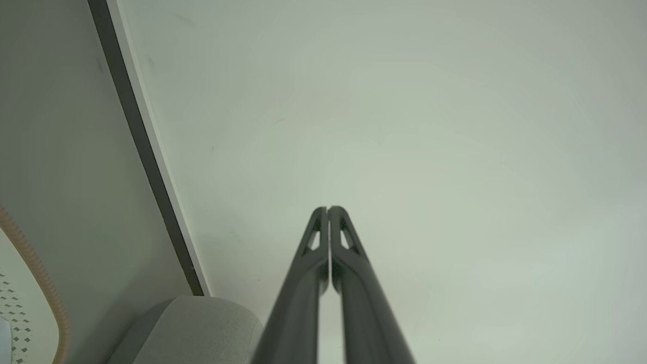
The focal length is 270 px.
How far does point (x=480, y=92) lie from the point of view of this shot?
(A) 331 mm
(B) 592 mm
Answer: B
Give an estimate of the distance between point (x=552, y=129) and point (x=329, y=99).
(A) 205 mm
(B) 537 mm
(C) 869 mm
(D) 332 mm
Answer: B
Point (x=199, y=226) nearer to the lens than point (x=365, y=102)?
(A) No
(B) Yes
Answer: A
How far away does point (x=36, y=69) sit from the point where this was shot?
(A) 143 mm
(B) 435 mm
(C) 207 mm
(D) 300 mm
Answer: B
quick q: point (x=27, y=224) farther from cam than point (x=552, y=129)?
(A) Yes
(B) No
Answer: B
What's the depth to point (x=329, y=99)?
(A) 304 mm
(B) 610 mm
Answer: B
